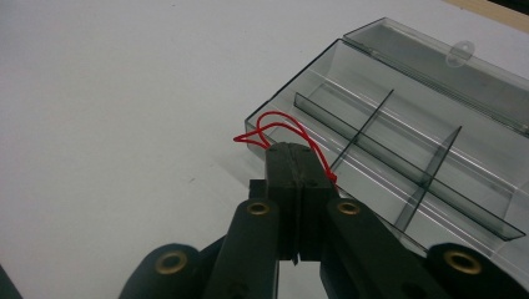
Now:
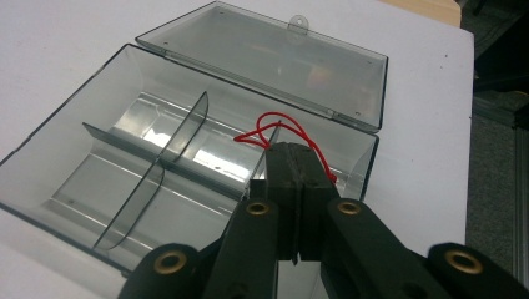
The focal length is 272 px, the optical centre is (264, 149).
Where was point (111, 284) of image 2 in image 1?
hidden
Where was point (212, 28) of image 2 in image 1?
[382, 38]
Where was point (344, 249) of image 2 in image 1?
on the gripper
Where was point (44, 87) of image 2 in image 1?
[248, 60]
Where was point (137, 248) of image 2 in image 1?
hidden
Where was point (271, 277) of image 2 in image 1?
on the gripper
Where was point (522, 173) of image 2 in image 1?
out of view
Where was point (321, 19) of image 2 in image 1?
[482, 48]
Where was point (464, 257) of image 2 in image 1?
on the gripper
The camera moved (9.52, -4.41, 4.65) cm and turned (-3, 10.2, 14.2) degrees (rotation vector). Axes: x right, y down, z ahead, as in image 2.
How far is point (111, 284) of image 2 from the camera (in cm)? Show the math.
In image 1: hidden, so can't triangulate
Depth by eye: about 15.7 cm
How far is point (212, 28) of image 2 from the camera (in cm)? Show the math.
In image 1: (382, 38)
Lens distortion: small
Corrected for the turn = (382, 38) rotated by (3, -10.2, -14.2) degrees = (300, 8)
Shift in x = 300 - 212 = 88 px
Pixels from centre = 300 - 264 = 36 px
Depth = (focal length * move right - pixels from centre * move ahead) / shift = (272 * 9.52 - 36 * 4.65) / 88 = (2589.44 - 167.4) / 88 = 2422.04 / 88 = 27.5 cm
